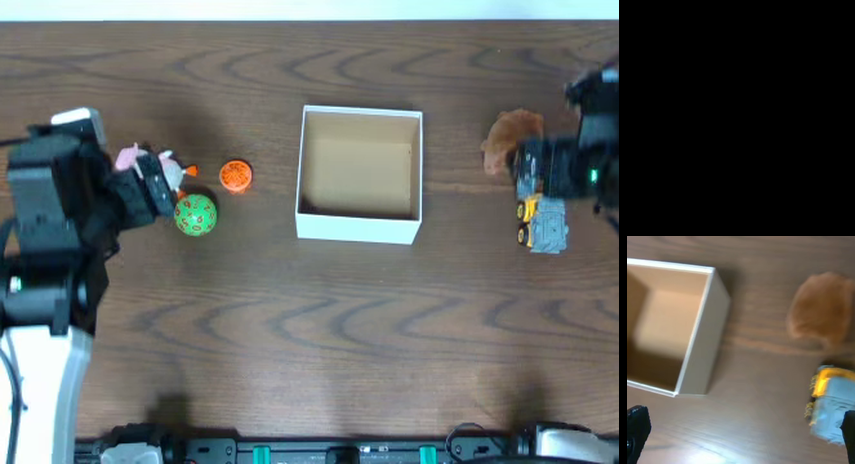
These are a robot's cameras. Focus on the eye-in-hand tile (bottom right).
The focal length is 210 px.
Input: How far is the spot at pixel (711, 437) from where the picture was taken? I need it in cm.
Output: 34.2 centimeters.
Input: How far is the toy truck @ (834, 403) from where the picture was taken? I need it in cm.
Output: 25.6 centimeters.
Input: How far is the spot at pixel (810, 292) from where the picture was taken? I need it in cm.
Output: 30.1 centimeters.
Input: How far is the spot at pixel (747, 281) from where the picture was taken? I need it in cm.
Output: 39.7 centimeters.
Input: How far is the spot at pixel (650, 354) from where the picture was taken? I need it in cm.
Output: 39.8 centimeters.
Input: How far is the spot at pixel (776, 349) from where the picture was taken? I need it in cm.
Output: 35.6 centimeters.
